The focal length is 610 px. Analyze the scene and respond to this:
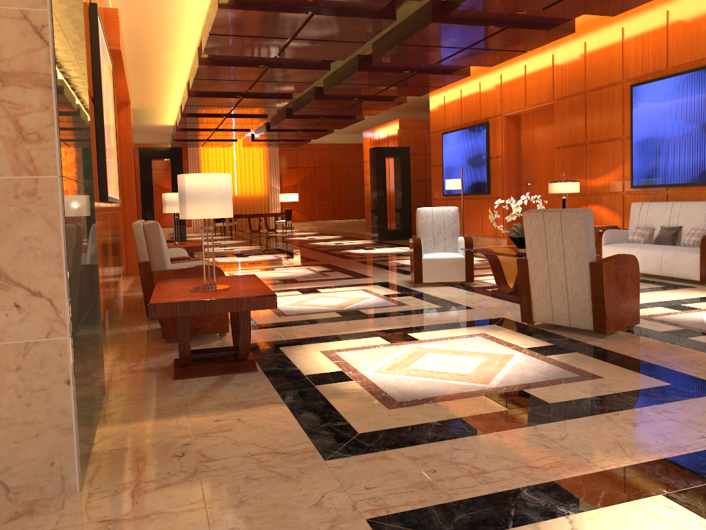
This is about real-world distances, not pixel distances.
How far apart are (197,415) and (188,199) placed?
1.32 meters

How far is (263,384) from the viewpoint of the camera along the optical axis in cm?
364

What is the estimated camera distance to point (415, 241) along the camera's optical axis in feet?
24.6

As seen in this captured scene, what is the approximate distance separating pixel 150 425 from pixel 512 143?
10.2m

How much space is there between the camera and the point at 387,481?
2.33 m

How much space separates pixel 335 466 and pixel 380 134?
17.9m

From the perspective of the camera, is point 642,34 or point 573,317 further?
point 642,34

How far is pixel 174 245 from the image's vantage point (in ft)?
28.1

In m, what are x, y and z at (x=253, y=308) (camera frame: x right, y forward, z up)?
(-0.58, 3.57, -0.39)

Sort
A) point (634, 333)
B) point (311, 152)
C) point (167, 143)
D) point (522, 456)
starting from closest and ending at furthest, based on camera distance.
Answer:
point (522, 456)
point (634, 333)
point (167, 143)
point (311, 152)

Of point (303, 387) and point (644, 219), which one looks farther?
point (644, 219)

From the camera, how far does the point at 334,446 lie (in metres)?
2.67

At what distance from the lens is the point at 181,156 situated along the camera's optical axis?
47.8 feet

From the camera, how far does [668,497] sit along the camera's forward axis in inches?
84.2

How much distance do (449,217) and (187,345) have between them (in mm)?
4856

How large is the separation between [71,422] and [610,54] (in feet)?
29.4

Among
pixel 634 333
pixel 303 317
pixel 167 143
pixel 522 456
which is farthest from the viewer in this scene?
pixel 167 143

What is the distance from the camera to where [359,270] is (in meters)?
9.54

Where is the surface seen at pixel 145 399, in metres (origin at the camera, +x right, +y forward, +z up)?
(-1.16, 3.41, -0.89)

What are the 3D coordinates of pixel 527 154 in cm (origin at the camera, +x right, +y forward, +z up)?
(334, 1173, 166)

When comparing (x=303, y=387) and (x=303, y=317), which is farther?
(x=303, y=317)

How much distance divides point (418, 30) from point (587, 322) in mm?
4946

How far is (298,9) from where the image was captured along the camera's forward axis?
7152mm
